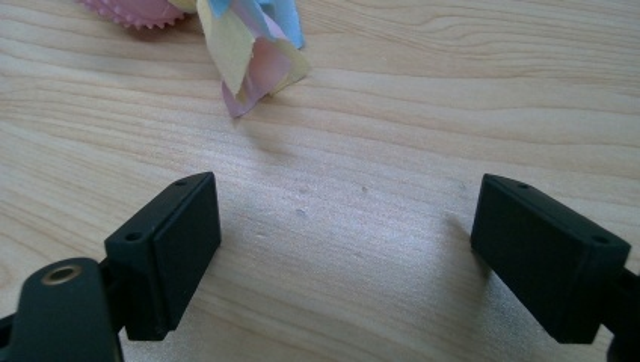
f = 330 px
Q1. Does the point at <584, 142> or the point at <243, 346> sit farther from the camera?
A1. The point at <584, 142>.

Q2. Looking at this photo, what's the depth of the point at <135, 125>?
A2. 120mm.

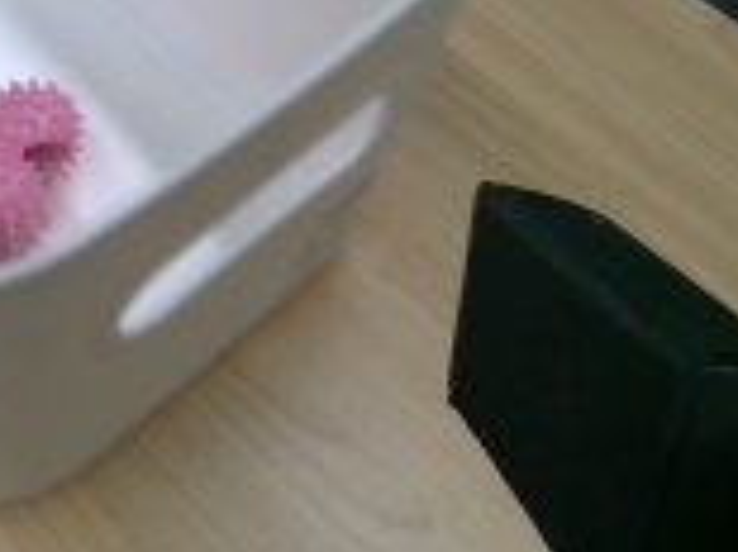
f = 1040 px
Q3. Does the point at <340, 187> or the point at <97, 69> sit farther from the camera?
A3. The point at <97, 69>.

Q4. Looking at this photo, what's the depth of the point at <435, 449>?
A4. 320mm.

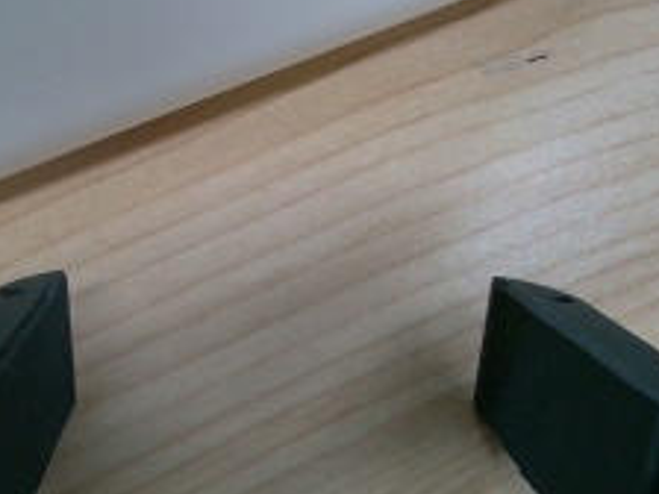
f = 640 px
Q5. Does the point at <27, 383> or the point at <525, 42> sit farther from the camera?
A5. The point at <525, 42>.

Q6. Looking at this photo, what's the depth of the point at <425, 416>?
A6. 109mm.

